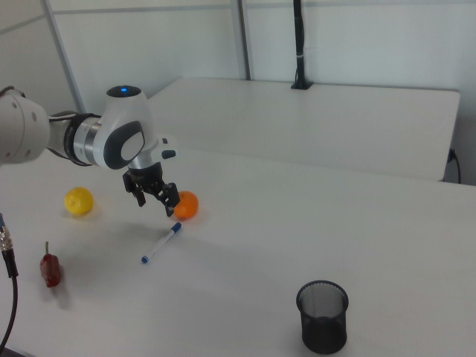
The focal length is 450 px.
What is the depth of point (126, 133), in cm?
89.1
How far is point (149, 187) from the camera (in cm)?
107.9
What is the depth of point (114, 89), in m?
0.928
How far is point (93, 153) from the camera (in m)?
0.883
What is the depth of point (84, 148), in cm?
88.8
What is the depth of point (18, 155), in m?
0.673
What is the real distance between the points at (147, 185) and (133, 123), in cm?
21.5
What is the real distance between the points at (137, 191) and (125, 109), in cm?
27.3
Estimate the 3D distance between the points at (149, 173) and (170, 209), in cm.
12.3
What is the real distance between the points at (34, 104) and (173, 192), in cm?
44.3
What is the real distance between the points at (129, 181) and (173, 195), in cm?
12.9
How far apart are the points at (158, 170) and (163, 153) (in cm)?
5.6
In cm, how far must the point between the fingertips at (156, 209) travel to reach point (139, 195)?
5.5
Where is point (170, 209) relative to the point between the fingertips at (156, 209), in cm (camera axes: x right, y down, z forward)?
4.3, -0.3, -4.3
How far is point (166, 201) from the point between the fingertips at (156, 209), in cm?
6.9
